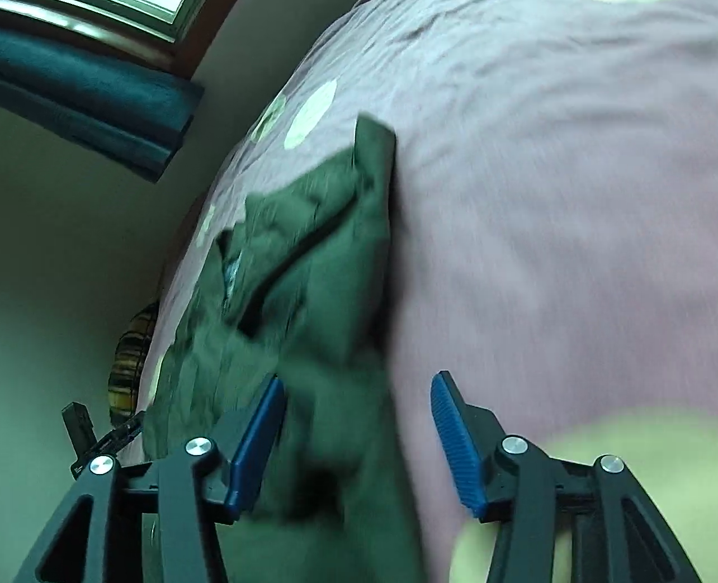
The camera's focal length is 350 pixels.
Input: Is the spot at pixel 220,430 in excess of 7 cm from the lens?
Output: yes
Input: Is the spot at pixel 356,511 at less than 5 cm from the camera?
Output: no
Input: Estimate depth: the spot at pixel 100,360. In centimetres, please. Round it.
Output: Around 105 cm.
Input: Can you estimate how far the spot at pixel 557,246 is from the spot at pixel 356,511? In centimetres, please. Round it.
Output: About 11 cm apart.
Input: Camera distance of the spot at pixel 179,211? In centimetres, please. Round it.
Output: The spot at pixel 179,211 sits about 110 cm away.
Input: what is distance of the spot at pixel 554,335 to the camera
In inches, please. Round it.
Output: Depth: 4 in.
